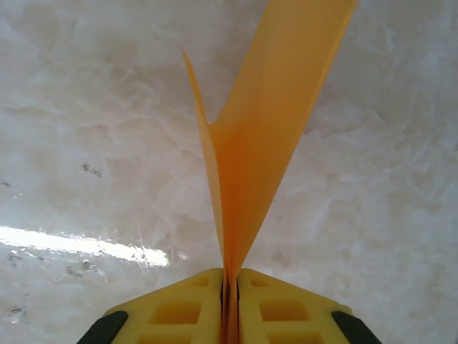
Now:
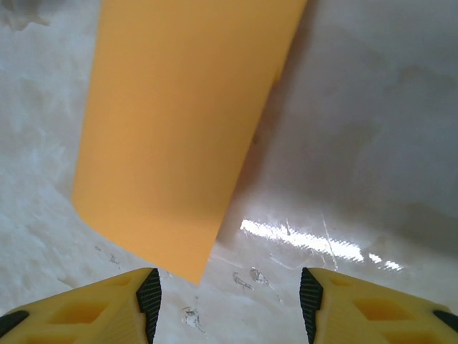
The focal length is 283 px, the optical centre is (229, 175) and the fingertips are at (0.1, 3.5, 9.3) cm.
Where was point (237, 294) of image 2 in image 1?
[69, 283]
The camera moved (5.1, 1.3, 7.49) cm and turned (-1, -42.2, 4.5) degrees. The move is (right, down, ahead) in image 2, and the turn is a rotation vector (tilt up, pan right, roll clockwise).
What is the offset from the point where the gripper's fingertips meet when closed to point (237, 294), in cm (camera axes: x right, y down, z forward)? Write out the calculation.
In image 1: (69, 283)
Lens distortion: too large to triangulate
Depth by eye ≈ 14.9 cm
Right of the camera = (x − centre x) × depth / focal length = (237 − 229) × 14.9 / 283 = 0.4 cm
Down from the camera = (y − centre y) × depth / focal length = (294 − 175) × 14.9 / 283 = 6.3 cm
Offset = (right, down, depth) − fingertips = (0.4, 6.3, 14.9) − (0.1, 3.5, 9.3) = (0.3, 2.8, 5.6) cm
Is that point where the fingertips would close? no
